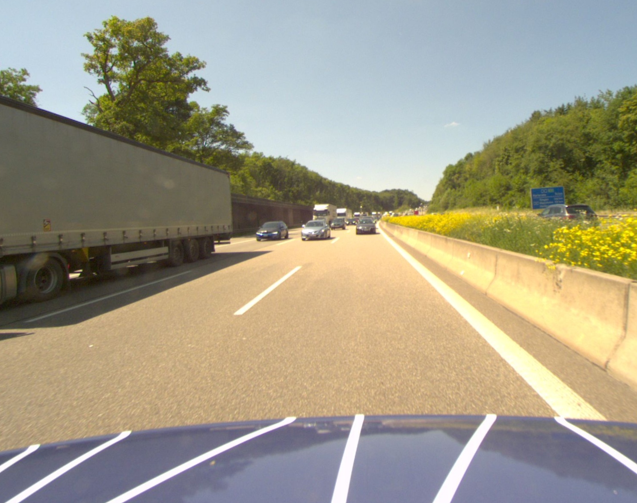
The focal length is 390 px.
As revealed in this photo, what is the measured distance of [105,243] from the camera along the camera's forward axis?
35.2 ft

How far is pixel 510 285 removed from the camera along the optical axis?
6.11 metres

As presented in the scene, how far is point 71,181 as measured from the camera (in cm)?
956

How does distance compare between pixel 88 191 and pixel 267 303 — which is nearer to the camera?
pixel 267 303

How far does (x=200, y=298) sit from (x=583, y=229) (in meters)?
7.64

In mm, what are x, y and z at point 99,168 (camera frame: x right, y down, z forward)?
(-5473, -2148, 10443)

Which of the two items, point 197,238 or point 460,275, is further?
point 197,238

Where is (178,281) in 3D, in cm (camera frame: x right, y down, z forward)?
(-389, 81, 1171)

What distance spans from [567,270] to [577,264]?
62cm

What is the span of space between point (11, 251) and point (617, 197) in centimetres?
5618

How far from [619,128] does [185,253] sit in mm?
60758

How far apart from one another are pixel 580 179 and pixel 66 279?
62510mm

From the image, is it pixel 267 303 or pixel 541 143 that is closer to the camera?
pixel 267 303

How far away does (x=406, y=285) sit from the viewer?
9249mm

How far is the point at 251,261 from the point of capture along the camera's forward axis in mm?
16216

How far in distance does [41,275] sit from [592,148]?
242 ft

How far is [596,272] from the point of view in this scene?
3923 mm

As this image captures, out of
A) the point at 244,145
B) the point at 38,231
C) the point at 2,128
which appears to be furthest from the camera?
the point at 244,145

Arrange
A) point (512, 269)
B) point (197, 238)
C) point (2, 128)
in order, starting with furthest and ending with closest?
point (197, 238) → point (2, 128) → point (512, 269)

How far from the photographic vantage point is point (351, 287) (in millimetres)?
9327

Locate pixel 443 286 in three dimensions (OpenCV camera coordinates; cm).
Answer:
(290, 79, 871)

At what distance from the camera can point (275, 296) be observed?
28.5 ft

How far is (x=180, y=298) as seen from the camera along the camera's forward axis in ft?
29.9
